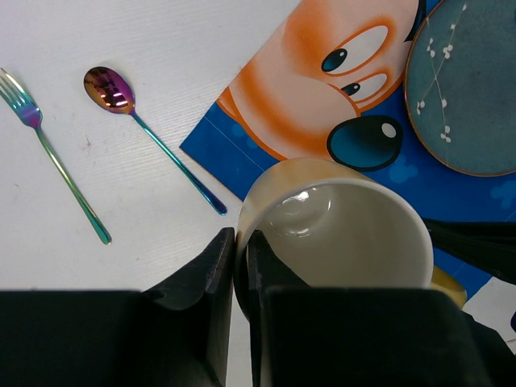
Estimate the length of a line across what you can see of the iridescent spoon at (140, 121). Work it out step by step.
Actual size ≈ 20.1 cm
Edges: (89, 70), (226, 207)
Apparent size = sqrt((226 - 89)^2 + (207 - 70)^2) = 194 px
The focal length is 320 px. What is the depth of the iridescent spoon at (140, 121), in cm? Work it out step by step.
Depth = focal length * actual size / apparent size = 320 * 20.1 / 194 = 33.2 cm
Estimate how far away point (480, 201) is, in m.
0.390
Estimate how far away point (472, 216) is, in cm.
39.3
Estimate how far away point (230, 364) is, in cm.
41.4
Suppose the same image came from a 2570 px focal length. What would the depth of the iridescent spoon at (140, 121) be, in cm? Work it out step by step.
Depth = focal length * actual size / apparent size = 2570 * 20.1 / 194 = 266.3 cm
